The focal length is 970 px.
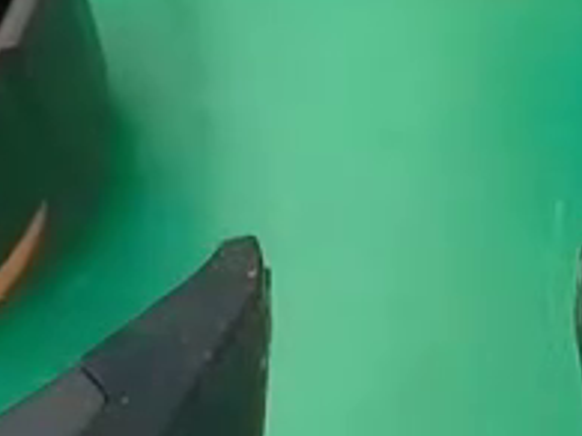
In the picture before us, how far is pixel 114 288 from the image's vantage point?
1.140 feet

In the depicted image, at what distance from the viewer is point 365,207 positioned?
0.351m

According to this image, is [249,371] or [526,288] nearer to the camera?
[249,371]

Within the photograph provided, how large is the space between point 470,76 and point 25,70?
7.41 inches

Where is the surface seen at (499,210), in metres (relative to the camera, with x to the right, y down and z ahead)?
(0.075, -0.003, 0.347)

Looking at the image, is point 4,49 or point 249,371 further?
point 4,49

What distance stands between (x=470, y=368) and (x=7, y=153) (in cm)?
16.8

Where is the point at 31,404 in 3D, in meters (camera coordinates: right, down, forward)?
(-0.019, 0.013, 0.071)

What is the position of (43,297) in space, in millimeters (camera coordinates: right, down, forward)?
(-88, 27, 348)

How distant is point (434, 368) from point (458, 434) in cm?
2.2

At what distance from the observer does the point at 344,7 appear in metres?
0.383

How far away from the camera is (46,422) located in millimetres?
68

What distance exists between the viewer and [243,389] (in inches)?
3.59

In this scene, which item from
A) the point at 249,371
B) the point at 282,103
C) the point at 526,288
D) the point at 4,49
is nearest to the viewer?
the point at 249,371

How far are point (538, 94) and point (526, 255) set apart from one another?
6.5 cm

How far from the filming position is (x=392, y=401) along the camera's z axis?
326 millimetres

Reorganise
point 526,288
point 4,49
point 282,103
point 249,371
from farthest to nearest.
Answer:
point 282,103 → point 526,288 → point 4,49 → point 249,371

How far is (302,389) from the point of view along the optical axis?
1.081 feet

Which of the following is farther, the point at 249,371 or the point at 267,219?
the point at 267,219

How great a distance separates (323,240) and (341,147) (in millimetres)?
37

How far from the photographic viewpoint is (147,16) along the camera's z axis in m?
0.388

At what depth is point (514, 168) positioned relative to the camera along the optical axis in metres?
0.352

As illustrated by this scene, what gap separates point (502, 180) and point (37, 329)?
0.174m
